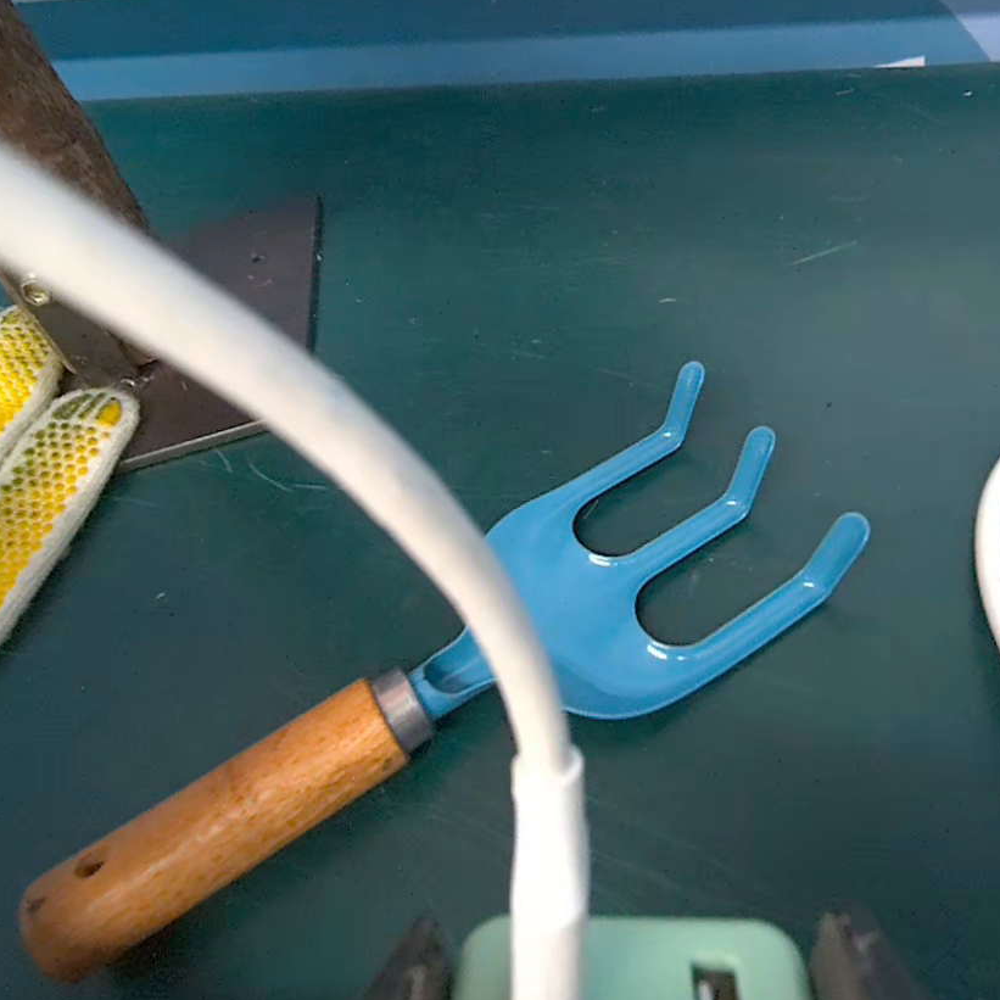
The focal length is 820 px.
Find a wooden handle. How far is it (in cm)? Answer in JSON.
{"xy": [191, 844], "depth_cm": 18.0}
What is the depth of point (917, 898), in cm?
16.7
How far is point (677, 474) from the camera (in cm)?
24.8
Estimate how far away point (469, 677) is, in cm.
20.4
